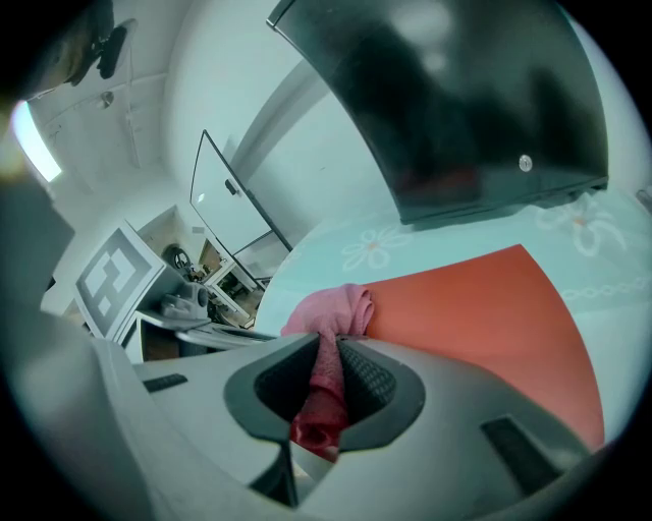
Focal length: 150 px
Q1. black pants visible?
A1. nope

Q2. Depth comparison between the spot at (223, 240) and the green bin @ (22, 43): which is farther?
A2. can't see any green bin

